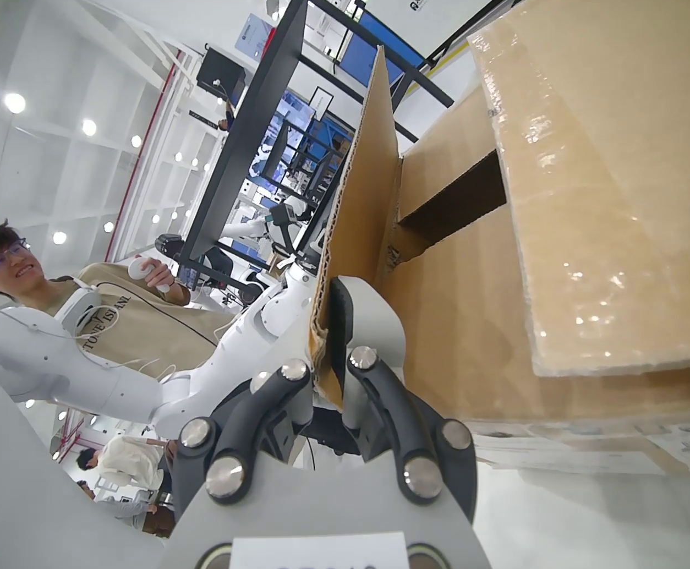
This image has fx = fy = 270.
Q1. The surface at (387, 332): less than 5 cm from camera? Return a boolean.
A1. false

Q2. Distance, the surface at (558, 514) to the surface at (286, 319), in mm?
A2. 407 mm

